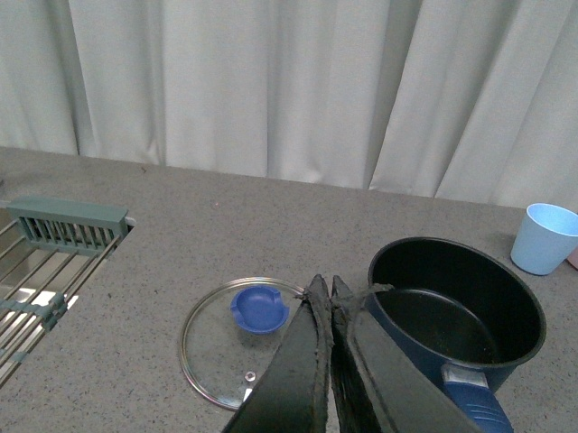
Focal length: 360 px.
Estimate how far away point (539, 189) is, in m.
0.649
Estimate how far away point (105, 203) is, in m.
0.604
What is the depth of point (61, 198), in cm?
61.2
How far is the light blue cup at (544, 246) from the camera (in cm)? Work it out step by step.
Actual span ≈ 10.3 cm
Endpoints: (534, 273), (560, 207)
Apparent span = √((560 − 534)² + (273 − 207)²) = 71 px
Depth = focal length × actual span / apparent span = 360 × 10.3 / 71 = 52.2 cm
